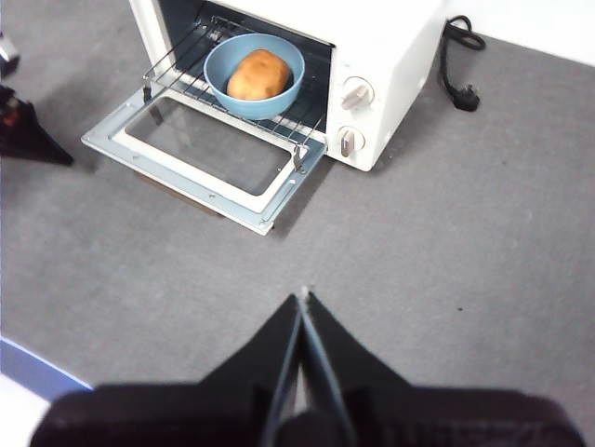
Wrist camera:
Which of the potato at (257,75) or the black plug at (465,96) is the shorter distance from the camera? Answer in JSON.
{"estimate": "potato"}

Compute the norm of the vector from the potato at (257,75) to the black plug at (465,96). Use millimetres. Answer in JSON.
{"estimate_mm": 348}

Which is at a greater distance from the camera, the spot at pixel (302,200) or the spot at pixel (352,314)? Answer in JSON.
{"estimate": "spot at pixel (302,200)"}

What's the camera depth reading for the spot at pixel (325,188) in millimetres? Answer in JSON.
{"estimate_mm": 581}

What's the distance to the spot at pixel (265,63) from the camera position in millimetres? Answer in JSON.
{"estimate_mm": 501}

Depth reading at the spot at pixel (192,115) in millimetres? Answer in JSON.
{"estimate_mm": 641}

What's the distance to the spot at pixel (458,160) from the camera position in millimetres? Answer in JSON.
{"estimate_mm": 608}

